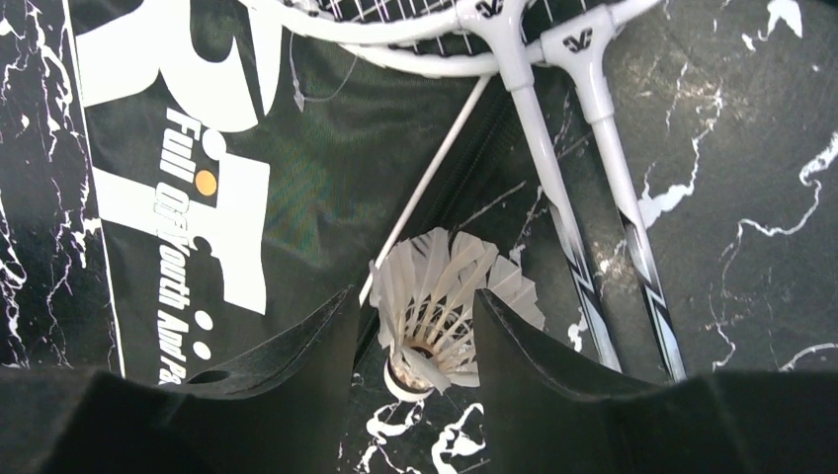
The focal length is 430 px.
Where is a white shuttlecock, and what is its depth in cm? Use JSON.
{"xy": [429, 278], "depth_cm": 16.7}
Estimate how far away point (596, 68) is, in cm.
12.8
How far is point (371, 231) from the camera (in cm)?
18.5
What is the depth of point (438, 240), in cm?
17.3
